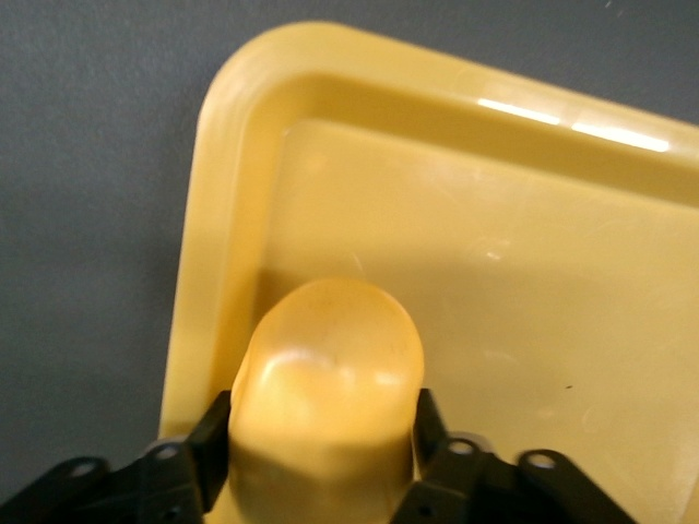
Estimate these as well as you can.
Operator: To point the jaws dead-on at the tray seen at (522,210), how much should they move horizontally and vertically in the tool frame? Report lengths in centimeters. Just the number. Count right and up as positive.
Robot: (8.0, 8.4)
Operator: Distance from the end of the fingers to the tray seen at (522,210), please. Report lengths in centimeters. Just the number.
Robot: 11.8
